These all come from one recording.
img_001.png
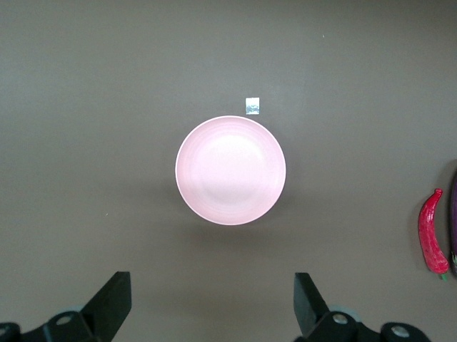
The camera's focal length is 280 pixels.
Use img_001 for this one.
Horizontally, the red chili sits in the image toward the right.
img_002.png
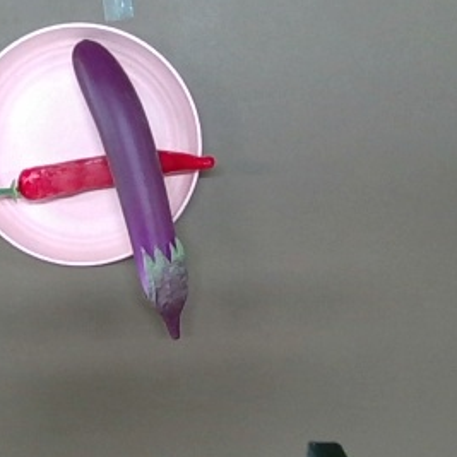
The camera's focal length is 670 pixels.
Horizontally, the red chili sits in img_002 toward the left.
